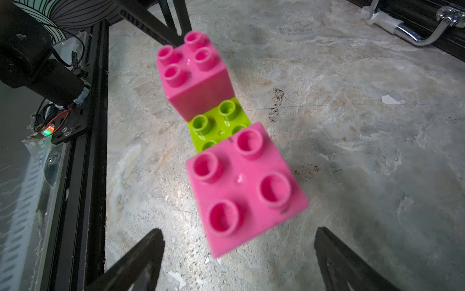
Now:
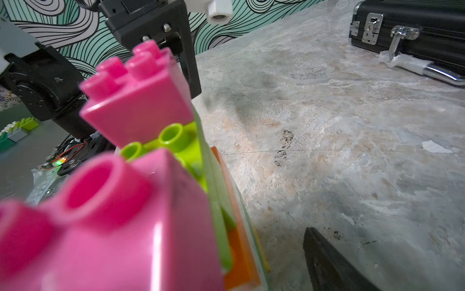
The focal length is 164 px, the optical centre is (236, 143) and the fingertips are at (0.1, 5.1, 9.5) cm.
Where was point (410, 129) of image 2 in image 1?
[375, 85]
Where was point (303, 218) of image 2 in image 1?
[293, 160]
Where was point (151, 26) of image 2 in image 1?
out of view
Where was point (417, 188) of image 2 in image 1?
[372, 131]
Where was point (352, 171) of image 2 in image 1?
[330, 122]
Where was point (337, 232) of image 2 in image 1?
[317, 166]
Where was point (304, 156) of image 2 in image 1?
[293, 112]
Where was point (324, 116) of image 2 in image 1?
[310, 75]
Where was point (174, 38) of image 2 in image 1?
out of view
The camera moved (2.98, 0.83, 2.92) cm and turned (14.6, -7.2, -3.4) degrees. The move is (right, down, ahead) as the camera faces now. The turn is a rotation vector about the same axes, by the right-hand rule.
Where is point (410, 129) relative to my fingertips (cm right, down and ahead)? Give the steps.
Same point in image 1: (375, 85)
Lens distortion: small
With the camera's turn undone = (375, 85) rotated by (-14.6, 7.2, 3.4) degrees = (408, 134)
Parallax in y = 134 − 129 = 5 px, too small to triangulate
Depth by eye ≈ 18.0 cm
Right of the camera ≈ 19.2 cm
Down from the camera ≈ -1.4 cm
From the fingertips = (right, down, depth) − fingertips = (19.2, -1.4, 18.0) − (0.1, 5.1, 9.5) = (19.1, -6.5, 8.5) cm
Between the fingers? no
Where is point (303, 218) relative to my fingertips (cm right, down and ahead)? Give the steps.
Same point in image 1: (293, 160)
Lens distortion: small
With the camera's turn undone = (293, 160) rotated by (-14.6, 7.2, 3.4) degrees = (320, 211)
Parallax in x = 320 − 303 = 17 px
Pixels from centre = 320 − 236 = 84 px
Depth = (focal length × move right − pixels from centre × move ahead) / parallax = (164 × 2.98 − 84 × 2.92) / 17 = (488.72 − 245.28) / 17 = 243.44 / 17 = 14.3 cm
Right of the camera ≈ 5.9 cm
Down from the camera ≈ 6.2 cm
From the fingertips = (right, down, depth) − fingertips = (5.9, 6.2, 14.3) − (0.1, 5.1, 9.5) = (5.8, 1.1, 4.8) cm
Between the fingers? no
